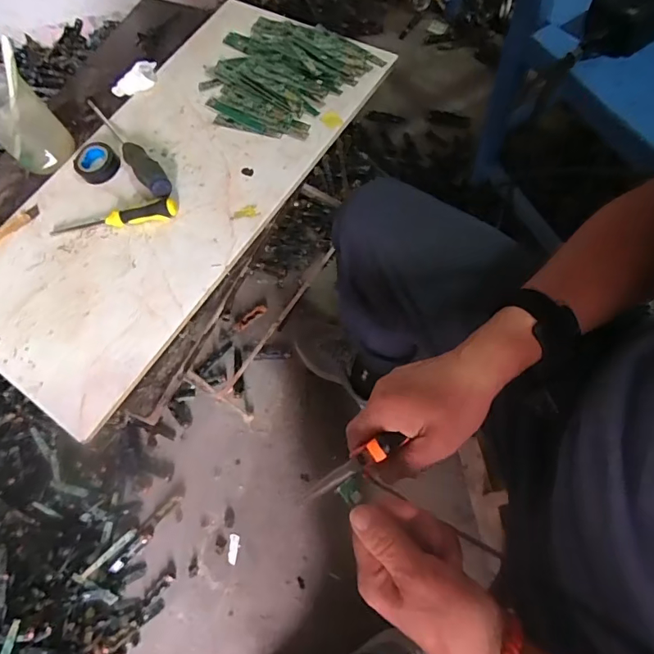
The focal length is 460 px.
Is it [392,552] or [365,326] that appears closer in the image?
[392,552]

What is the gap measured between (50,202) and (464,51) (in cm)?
93.0

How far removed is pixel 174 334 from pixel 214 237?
12.2 cm

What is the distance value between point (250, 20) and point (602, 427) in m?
0.66

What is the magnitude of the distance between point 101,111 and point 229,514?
67.2 cm

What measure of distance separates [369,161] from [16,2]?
0.93 meters

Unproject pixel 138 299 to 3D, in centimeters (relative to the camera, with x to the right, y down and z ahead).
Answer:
(-20.7, -3.0, 51.4)

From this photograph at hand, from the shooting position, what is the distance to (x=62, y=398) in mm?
476

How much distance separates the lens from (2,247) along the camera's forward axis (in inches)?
22.25

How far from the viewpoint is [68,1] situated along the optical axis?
1.13 m

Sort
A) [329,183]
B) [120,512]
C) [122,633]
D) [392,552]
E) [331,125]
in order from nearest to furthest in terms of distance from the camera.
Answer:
[392,552]
[331,125]
[122,633]
[120,512]
[329,183]

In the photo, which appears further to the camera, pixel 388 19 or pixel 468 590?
pixel 388 19

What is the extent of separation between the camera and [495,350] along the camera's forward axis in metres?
0.34

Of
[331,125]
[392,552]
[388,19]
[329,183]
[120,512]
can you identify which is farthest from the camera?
[388,19]

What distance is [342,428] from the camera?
866mm

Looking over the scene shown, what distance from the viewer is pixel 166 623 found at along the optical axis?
77.8cm

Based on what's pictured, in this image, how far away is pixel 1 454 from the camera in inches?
34.83

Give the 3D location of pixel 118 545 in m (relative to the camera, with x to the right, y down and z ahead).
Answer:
(-0.370, 0.388, 0.832)

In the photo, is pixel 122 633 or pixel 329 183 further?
pixel 329 183

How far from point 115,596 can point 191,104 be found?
79.4 cm

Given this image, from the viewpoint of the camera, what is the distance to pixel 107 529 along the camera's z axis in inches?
33.02

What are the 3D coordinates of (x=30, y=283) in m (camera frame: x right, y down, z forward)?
(-0.341, -0.051, 0.542)

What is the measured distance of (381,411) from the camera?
340 mm
